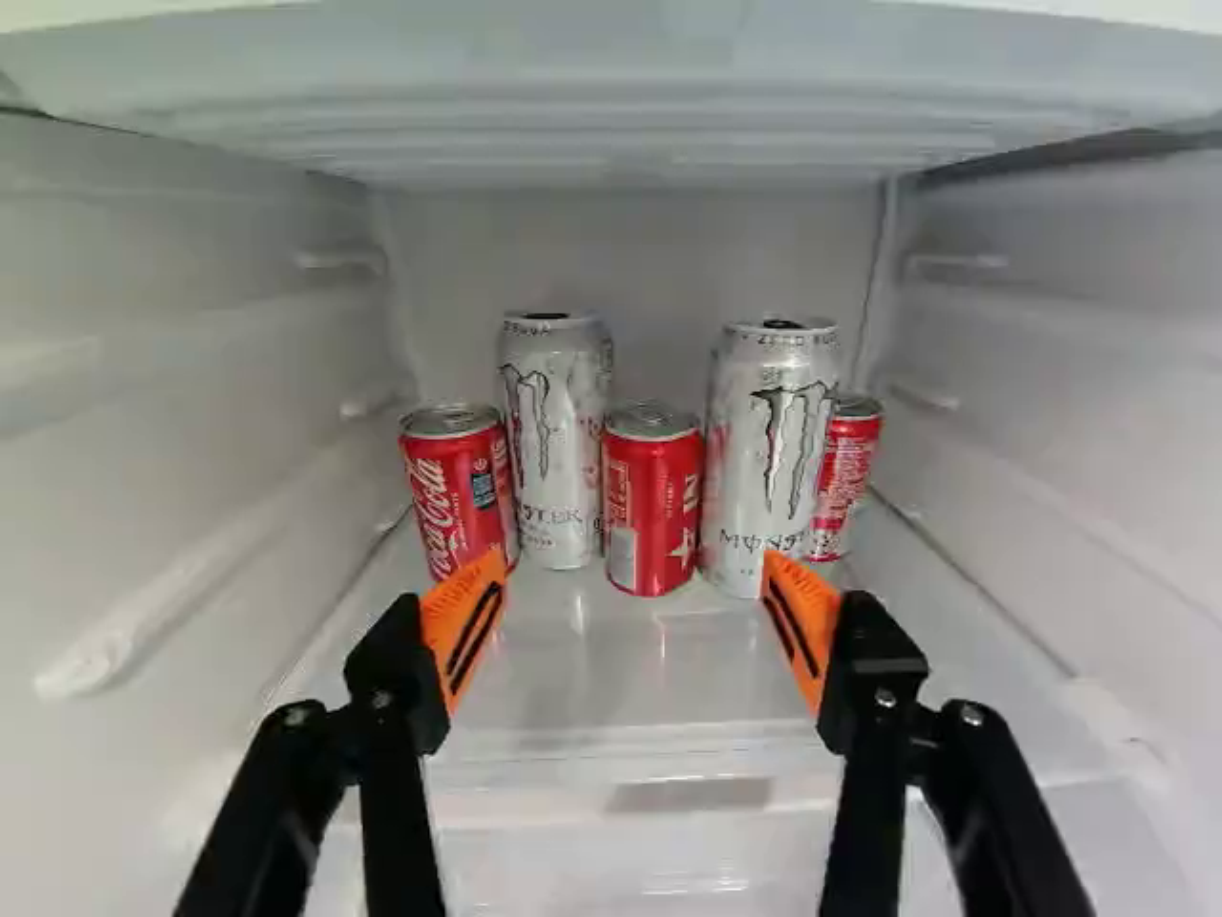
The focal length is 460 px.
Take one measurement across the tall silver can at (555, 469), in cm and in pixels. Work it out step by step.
True size ≈ 15.5 cm
Endpoints: (555, 312), (555, 568)
Size in the image = 568 − 312 = 256 px
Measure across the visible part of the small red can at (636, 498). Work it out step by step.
True size ≈ 5.2 cm
Endpoints: (604, 498), (697, 498)
Size in the image = 697 − 604 = 93 px
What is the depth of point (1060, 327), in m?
0.218
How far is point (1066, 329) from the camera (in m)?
0.215
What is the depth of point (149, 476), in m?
0.158
